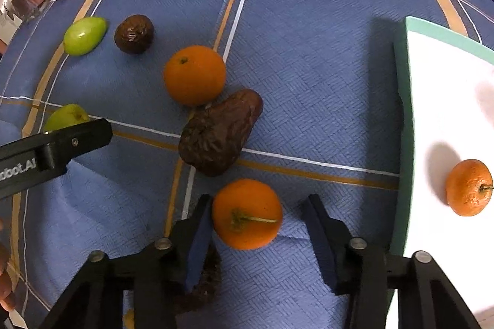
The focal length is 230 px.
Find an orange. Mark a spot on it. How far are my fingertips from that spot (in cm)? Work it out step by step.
Where the fingertips would meet: pixel (259, 204), depth ≈ 12.9 cm
Orange: pixel (246, 214), depth ≈ 9.9 cm
Ahead = object depth - fingertip depth = 9.9 - 12.9 = -3.0 cm
Right of the fingertips ≈ -0.6 cm
Down from the fingertips ≈ -0.4 cm
Total distance = √(ahead² + right² + down²) = √((-3.0)² + (-0.6)² + (-0.4)²) = 3.1 cm
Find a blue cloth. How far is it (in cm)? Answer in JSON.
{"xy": [315, 42], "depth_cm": 14.8}
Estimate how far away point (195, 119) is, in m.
0.117
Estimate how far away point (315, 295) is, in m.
0.107
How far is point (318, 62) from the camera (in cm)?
14.4
